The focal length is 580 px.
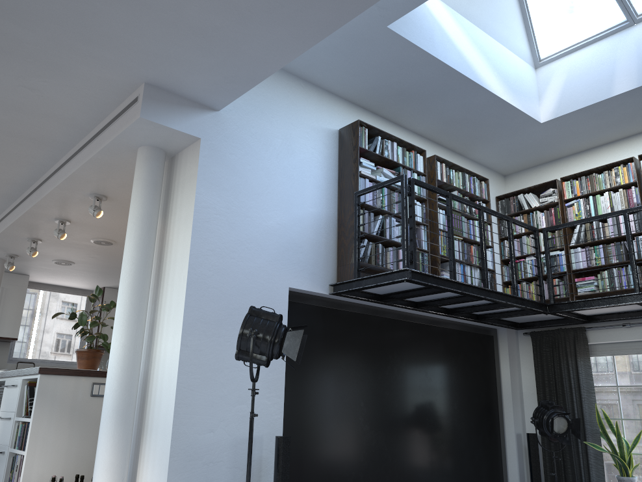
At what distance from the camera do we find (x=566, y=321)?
678cm

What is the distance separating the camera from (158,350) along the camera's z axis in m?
4.52

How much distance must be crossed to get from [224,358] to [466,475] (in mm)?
3315

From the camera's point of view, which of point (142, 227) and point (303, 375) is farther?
point (303, 375)

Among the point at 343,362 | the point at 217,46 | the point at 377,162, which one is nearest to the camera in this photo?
the point at 217,46

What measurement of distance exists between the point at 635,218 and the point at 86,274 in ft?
27.3

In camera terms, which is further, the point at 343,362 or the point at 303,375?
the point at 343,362

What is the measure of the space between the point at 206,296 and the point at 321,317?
128cm

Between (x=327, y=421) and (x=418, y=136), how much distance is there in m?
3.42

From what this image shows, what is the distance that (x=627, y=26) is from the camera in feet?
19.1

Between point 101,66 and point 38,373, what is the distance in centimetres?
273

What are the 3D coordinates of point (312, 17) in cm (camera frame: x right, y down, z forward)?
(-5, -145, 369)

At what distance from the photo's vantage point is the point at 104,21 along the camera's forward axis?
379cm

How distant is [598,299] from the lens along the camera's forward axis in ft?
18.6

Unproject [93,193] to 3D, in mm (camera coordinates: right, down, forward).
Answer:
(-2396, -500, 6059)

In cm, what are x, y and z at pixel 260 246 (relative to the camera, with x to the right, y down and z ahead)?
(-52, 4, 492)

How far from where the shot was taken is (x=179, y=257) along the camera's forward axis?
459cm

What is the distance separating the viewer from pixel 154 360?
14.9 ft

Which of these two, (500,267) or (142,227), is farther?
(500,267)

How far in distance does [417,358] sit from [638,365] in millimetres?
2432

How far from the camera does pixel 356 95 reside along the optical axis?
19.5 ft

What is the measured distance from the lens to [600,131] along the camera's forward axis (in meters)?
6.55

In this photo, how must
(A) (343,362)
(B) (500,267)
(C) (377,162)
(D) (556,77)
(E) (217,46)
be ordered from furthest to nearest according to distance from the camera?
(B) (500,267) > (D) (556,77) > (C) (377,162) > (A) (343,362) > (E) (217,46)
